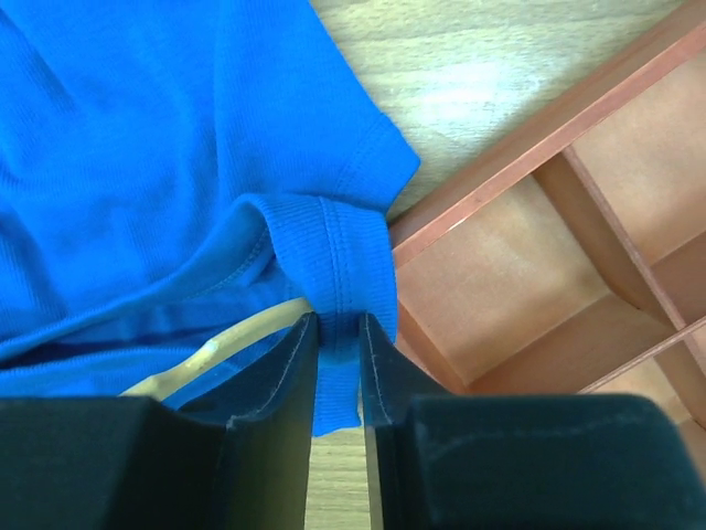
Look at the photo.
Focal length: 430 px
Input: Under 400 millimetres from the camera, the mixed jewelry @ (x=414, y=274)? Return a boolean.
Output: Can't see any mixed jewelry
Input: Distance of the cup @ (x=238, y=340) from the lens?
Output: Not in the image
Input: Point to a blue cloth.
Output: (x=166, y=144)
